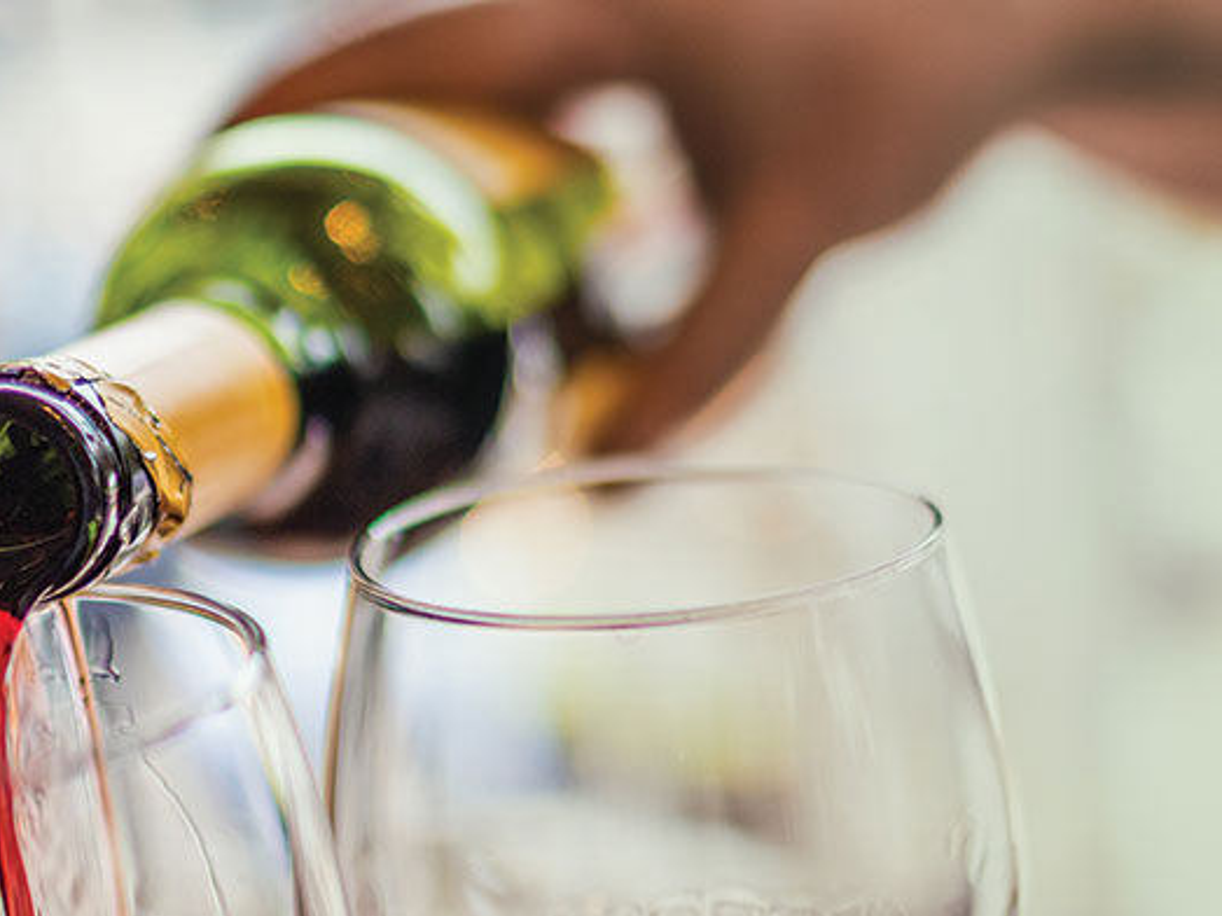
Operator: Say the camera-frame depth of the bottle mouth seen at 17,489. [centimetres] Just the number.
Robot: 34.8
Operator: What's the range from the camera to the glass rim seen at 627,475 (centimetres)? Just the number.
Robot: 39.5
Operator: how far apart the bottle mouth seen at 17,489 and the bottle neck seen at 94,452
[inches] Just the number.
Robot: 0.4
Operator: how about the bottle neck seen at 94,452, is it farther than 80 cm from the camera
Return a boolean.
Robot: False
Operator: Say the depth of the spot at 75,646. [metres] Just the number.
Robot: 0.346
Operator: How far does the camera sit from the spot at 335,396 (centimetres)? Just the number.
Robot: 50.1
